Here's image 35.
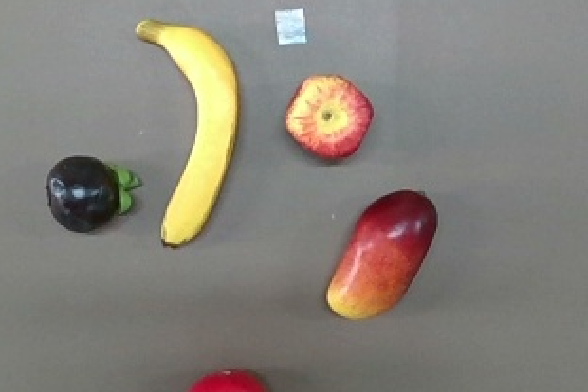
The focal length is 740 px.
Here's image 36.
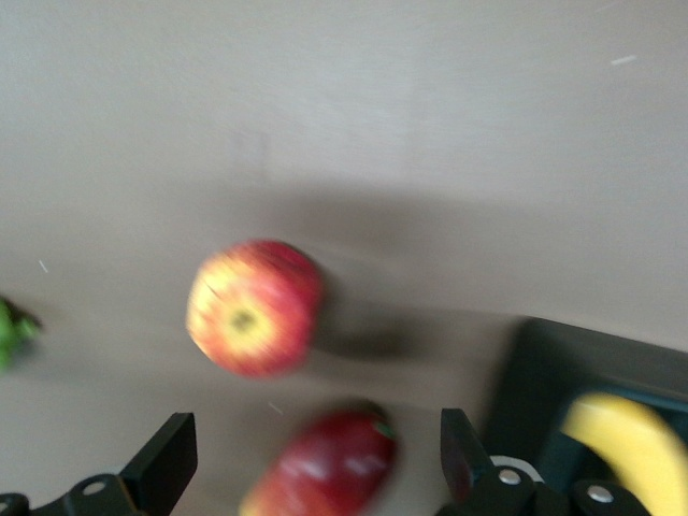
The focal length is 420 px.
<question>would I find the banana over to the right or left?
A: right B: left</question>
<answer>A</answer>
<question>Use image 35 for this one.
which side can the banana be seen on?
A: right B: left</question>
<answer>B</answer>
